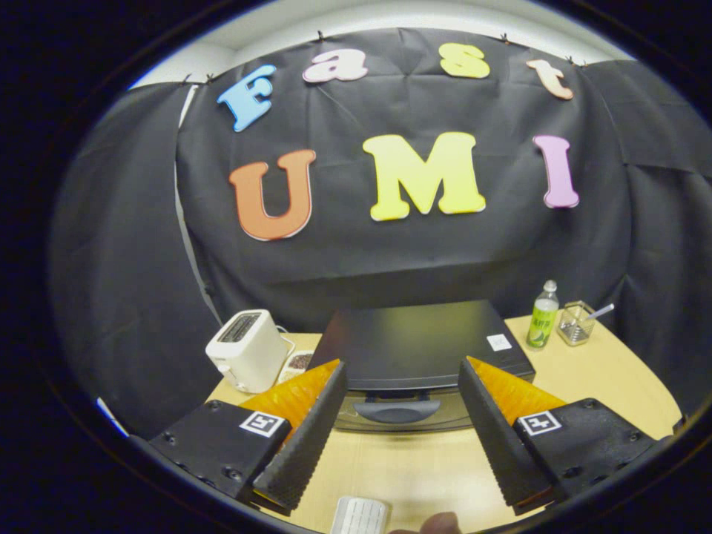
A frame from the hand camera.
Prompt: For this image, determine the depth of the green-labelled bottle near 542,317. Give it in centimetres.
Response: 39.3

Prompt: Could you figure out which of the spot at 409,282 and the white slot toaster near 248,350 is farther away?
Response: spot at 409,282

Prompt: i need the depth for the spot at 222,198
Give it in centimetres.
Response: 78.2

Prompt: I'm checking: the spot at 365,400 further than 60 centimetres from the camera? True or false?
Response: False

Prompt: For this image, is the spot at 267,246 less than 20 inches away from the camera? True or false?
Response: False

